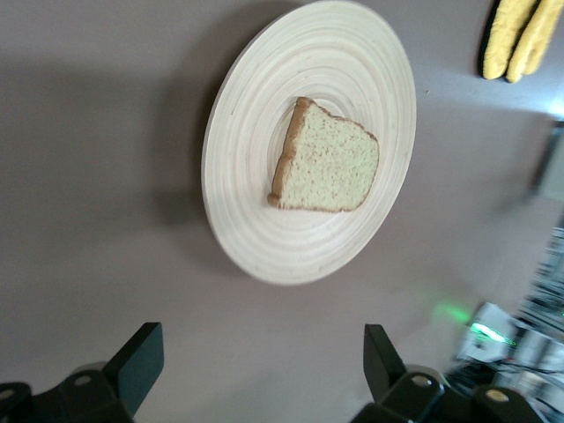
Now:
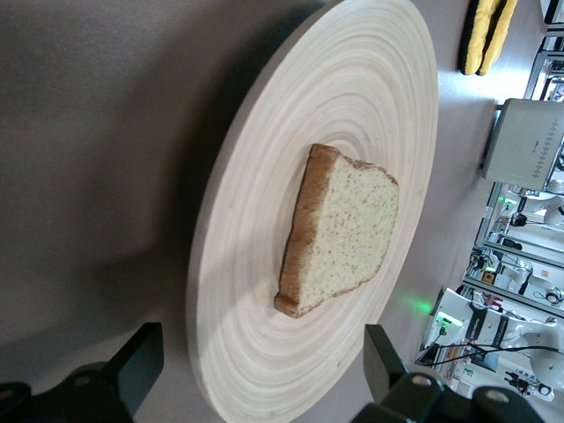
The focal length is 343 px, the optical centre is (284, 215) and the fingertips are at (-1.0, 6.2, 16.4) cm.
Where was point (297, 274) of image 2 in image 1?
[281, 178]
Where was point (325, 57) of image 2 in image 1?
[300, 39]
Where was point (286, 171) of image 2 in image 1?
[276, 109]
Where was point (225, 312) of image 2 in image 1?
[228, 179]
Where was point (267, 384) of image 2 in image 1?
[256, 248]
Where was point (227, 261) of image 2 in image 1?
[230, 147]
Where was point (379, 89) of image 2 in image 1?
[356, 67]
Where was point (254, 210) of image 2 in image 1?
[251, 125]
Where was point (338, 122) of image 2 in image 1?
[321, 86]
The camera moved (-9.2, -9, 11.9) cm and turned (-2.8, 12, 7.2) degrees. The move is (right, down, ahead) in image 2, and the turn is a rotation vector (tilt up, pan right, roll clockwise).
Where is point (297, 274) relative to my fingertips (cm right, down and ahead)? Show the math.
In image 1: (281, 178)
Lens distortion: small
With the camera's turn undone = (281, 178) rotated by (2.8, -12, -7.2) degrees = (202, 165)
Shift in y = 165 - 274 = -109 px
Pixels from centre = 165 - 215 = -50 px
Depth = (focal length * move down - pixels from centre * move ahead) / shift = (343 * (-9) - (-50) * 11.9) / (-109) = (-3087 - (-595)) / (-109) = -2492 / (-109) = 22.9 cm
Right of the camera = (x - centre x) * depth / focal length = (297 - 284) * 22.9 / 343 = 0.9 cm
Down from the camera = (y - centre y) * depth / focal length = (274 - 215) * 22.9 / 343 = 3.9 cm
Offset = (right, down, depth) - fingertips = (0.9, 3.9, 22.9) - (-1.0, 6.2, 16.4) = (1.9, -2.3, 6.5) cm
Would the fingertips close on that exact spot? no
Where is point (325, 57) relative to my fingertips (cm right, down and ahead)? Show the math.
In image 1: (300, 39)
Lens distortion: small
With the camera's turn undone = (300, 39) rotated by (2.8, -12, -7.2) degrees = (203, 18)
Shift in x = 203 - 325 = -122 px
Pixels from centre = 203 - 284 = -81 px
Depth = (focal length * move right - pixels from centre * move ahead) / shift = (343 * (-9.2) - (-81) * 11.9) / (-122) = (-3155.6 - (-963.9)) / (-122) = -2191.7 / (-122) = 18.0 cm
Right of the camera = (x - centre x) * depth / focal length = (325 - 284) * 18.0 / 343 = 2.2 cm
Down from the camera = (y - centre y) * depth / focal length = (57 - 215) * 18.0 / 343 = -8.3 cm
Offset = (right, down, depth) - fingertips = (2.2, -8.3, 18.0) - (-1.0, 6.2, 16.4) = (3.2, -14.5, 1.6) cm
Would the fingertips close on that exact spot? no
